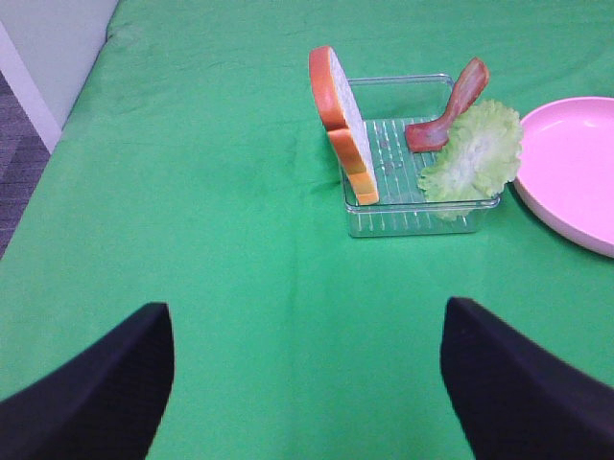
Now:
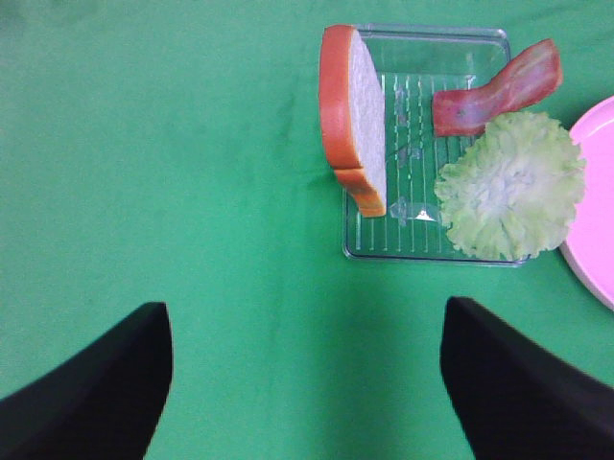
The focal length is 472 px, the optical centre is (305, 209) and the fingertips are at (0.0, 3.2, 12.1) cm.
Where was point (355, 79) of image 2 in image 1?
[336, 75]
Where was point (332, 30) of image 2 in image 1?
[316, 49]
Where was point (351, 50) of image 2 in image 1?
[330, 58]
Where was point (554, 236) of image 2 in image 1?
[511, 171]
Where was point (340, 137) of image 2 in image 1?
[330, 110]
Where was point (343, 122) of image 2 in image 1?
[331, 99]
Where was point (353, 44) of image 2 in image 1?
[331, 55]
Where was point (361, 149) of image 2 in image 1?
[346, 117]
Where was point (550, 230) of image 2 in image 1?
[508, 168]
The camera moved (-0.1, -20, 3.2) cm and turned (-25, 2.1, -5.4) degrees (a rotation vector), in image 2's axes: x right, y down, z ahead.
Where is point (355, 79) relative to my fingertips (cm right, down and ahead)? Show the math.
In image 1: (336, 75)
Lens distortion: small
Without the rotation = (336, 75) rotated by (25, -2.1, 5.4) degrees = (352, -194)
Disparity in y = -194 − 79 = -273 px
Pixels from centre = -194 − 209 = -403 px
Depth = (focal length × move down − pixels from centre × move ahead) ÷ disparity = (472 × (-20) − (-403) × 3.2) ÷ (-273) = (-9440 − (-1289.6)) ÷ (-273) = -8150.4 ÷ (-273) = 29.9 cm
Right of the camera = (x − centre x) × depth ÷ focal length = (355 − 305) × 29.9 ÷ 472 = 3.2 cm
Down from the camera = (y − centre y) × depth ÷ focal length = (79 − 209) × 29.9 ÷ 472 = -8.2 cm
Offset = (right, down, depth) − fingertips = (3.2, -8.2, 29.9) − (0.0, 3.2, 12.1) = (3.2, -11.4, 17.8) cm
Is that point where the fingertips would close? no
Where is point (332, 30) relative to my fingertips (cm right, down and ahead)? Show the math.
In image 1: (316, 49)
Lens distortion: small
Without the rotation = (316, 49) rotated by (25, -2.1, 5.4) degrees = (331, -240)
Disparity in y = -240 − 30 = -270 px
Pixels from centre = -240 − 209 = -449 px
Depth = (focal length × move down − pixels from centre × move ahead) ÷ disparity = (472 × (-20) − (-449) × 3.2) ÷ (-270) = (-9440 − (-1436.8)) ÷ (-270) = -8003.2 ÷ (-270) = 29.6 cm
Right of the camera = (x − centre x) × depth ÷ focal length = (332 − 305) × 29.6 ÷ 472 = 1.7 cm
Down from the camera = (y − centre y) × depth ÷ focal length = (30 − 209) × 29.6 ÷ 472 = -11.2 cm
Offset = (right, down, depth) − fingertips = (1.7, -11.2, 29.6) − (0.0, 3.2, 12.1) = (1.7, -14.4, 17.5) cm
Is that point where the fingertips would close? no
